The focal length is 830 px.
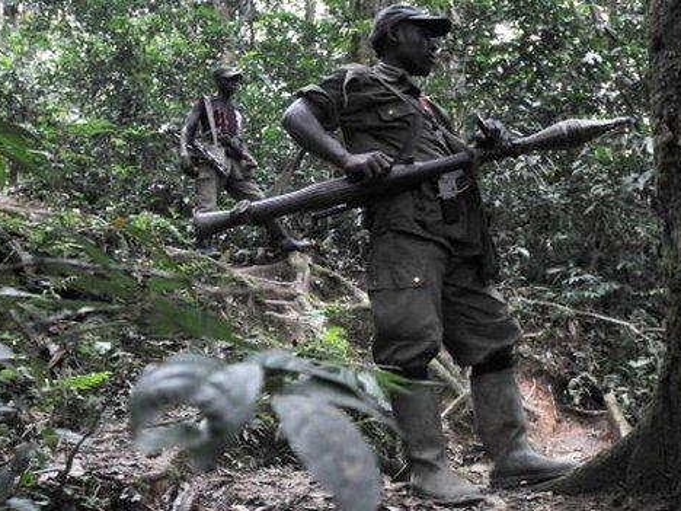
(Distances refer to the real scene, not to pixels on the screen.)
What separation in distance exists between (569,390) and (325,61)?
17.8 feet

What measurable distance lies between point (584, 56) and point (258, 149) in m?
4.79

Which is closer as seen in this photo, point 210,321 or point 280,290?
point 210,321

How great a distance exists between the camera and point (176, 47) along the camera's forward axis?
12.0 meters

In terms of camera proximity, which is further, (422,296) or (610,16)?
(610,16)

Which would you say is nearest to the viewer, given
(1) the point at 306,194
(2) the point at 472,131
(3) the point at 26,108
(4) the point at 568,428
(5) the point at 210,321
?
(5) the point at 210,321

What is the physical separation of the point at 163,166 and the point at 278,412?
435 inches

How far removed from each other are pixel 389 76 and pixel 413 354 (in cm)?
122

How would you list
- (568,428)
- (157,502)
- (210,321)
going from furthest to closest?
(568,428) → (157,502) → (210,321)

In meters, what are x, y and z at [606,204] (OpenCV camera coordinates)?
(2.24, -0.43, 6.96)

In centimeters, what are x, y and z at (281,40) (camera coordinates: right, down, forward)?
(-77, -282, 1097)

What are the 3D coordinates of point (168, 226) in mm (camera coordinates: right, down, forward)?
(-1637, -277, 8017)

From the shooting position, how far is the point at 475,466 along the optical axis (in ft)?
15.7

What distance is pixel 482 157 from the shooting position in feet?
11.4

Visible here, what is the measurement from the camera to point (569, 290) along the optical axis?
7.06 meters

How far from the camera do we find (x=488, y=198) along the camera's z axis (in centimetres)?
741

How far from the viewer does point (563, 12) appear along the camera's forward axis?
7.43 metres

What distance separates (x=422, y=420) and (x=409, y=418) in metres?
0.05

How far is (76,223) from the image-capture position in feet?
14.7

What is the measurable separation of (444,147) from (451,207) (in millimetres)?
329

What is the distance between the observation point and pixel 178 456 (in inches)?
120

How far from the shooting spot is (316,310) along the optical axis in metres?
6.09

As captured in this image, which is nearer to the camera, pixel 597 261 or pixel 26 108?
pixel 597 261
